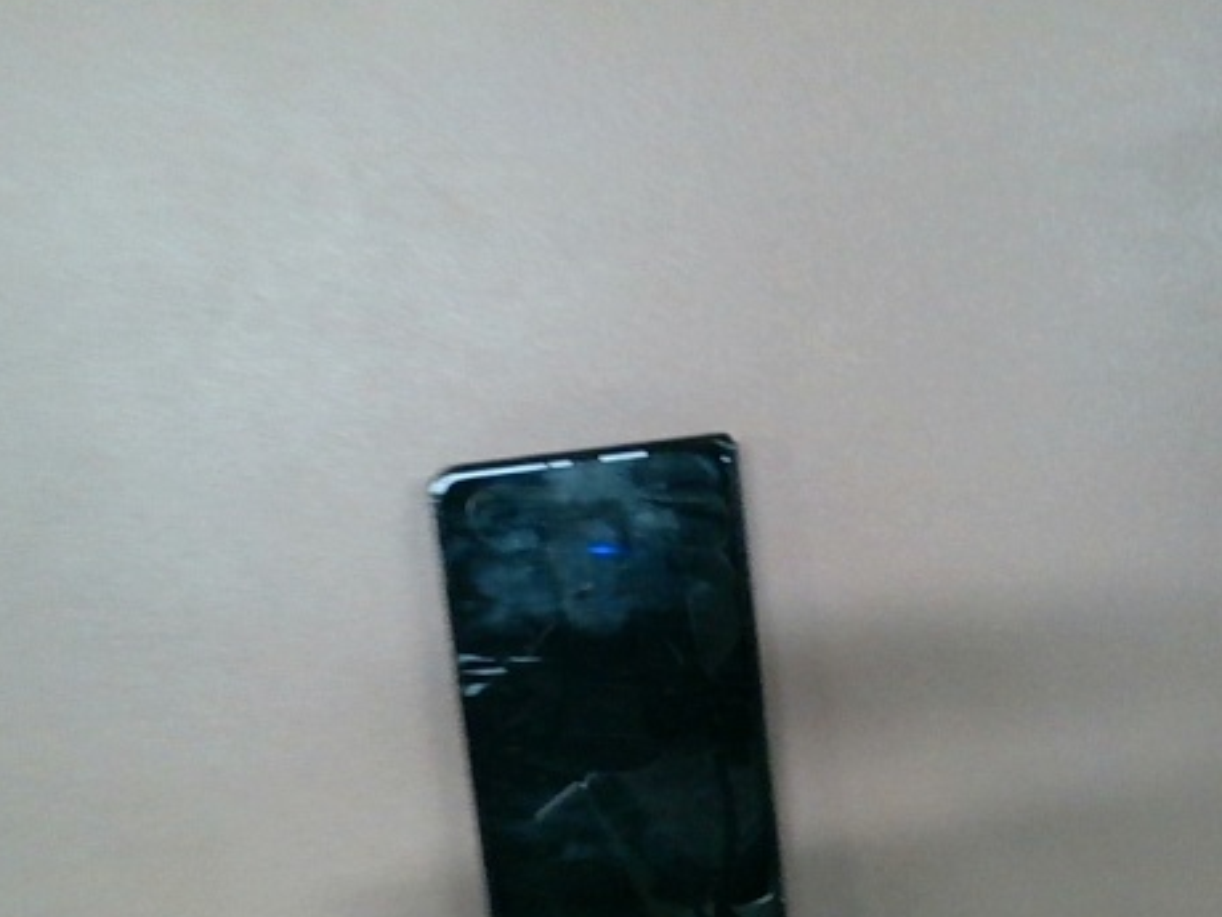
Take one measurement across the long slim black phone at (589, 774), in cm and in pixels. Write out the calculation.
Actual size ≈ 7.0 cm
Opposite edges: (473, 789), (766, 752)
Apparent size = √((766 - 473)² + (789 - 752)²) = 295 px
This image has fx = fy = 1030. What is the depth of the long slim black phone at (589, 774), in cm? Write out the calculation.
Distance = focal length · actual size / apparent size = 1030 · 7.0 / 295 = 24.4 cm
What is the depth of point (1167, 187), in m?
0.244
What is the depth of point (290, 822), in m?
0.254
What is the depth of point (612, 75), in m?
0.237
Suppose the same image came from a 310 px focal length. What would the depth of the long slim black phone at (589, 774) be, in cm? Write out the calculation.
Distance = focal length · actual size / apparent size = 310 · 7.0 / 295 = 7.4 cm
